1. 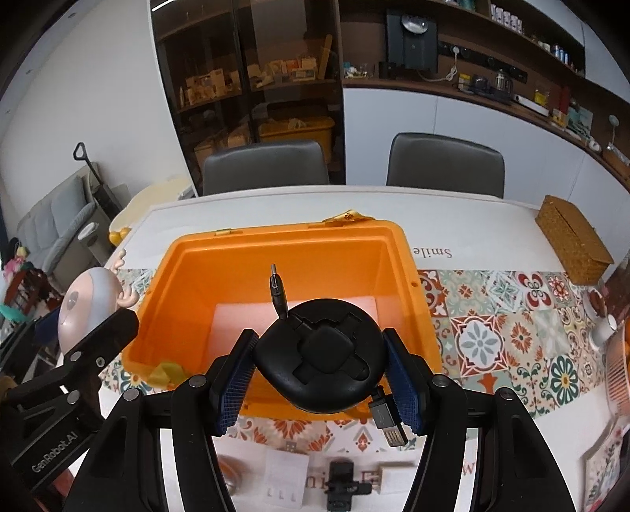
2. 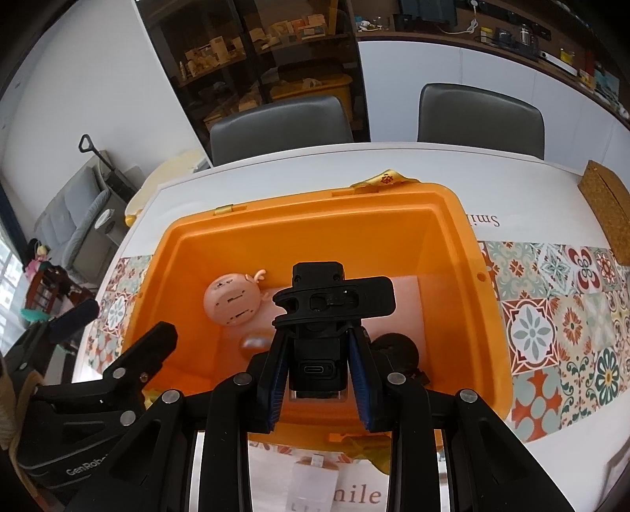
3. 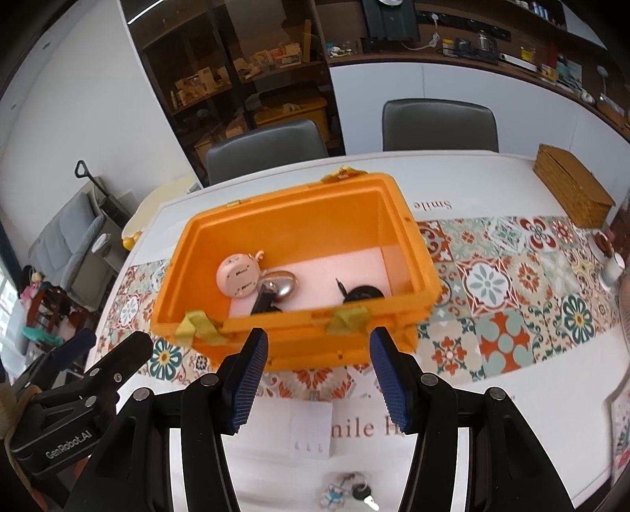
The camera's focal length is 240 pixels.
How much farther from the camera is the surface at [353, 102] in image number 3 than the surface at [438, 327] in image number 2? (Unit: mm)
636 mm

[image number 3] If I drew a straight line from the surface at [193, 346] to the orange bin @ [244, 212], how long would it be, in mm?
around 187 mm

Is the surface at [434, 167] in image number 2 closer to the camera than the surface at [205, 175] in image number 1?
yep

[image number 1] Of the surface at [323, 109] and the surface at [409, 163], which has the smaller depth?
the surface at [409, 163]

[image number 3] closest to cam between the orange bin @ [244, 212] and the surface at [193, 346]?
the surface at [193, 346]

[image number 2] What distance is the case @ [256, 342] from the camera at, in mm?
around 270 mm

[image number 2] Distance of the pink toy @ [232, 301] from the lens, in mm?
around 262 mm

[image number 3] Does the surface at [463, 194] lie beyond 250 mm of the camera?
yep

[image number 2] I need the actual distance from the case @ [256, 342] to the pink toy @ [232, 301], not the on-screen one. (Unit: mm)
around 56 mm

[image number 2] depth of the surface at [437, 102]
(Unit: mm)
around 416 mm

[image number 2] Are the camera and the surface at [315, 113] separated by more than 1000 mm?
nope

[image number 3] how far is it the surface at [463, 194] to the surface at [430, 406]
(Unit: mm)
around 517 mm

